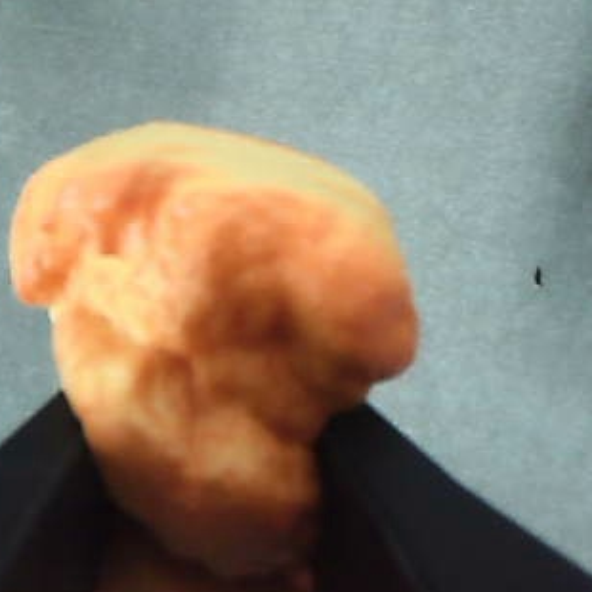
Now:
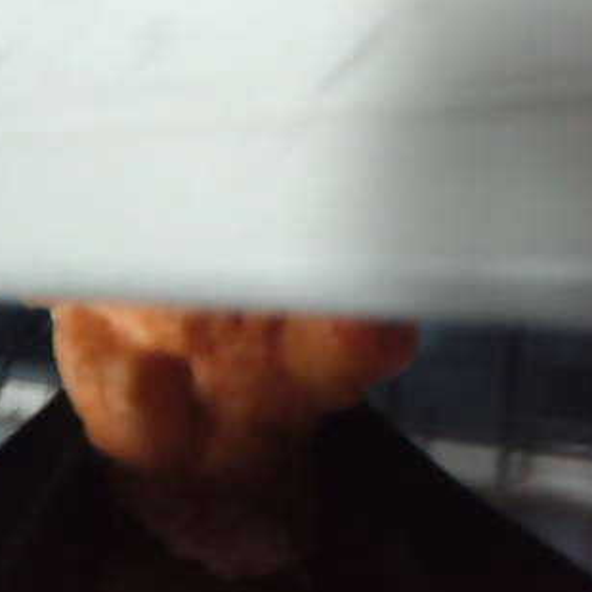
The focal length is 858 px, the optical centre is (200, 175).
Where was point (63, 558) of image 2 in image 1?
on the gripper
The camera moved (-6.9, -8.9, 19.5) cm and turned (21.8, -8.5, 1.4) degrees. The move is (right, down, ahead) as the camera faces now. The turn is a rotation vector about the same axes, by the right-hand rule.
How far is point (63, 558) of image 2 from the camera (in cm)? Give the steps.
Same point in image 1: it moves with the camera, so can't triangulate
Depth ≈ 8.7 cm
